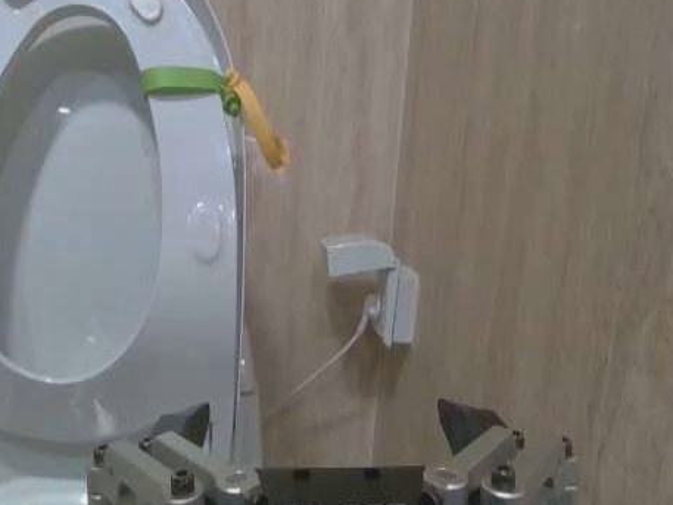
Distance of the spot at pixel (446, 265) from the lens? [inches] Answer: approx. 26.2 in
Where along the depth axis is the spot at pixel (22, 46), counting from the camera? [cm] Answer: approx. 47.9 cm
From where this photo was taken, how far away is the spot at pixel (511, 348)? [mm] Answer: approx. 505 mm
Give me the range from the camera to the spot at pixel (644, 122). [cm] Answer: approx. 37.3 cm
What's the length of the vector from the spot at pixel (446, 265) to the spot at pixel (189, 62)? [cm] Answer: approx. 38.5 cm
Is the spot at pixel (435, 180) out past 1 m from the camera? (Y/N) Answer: N
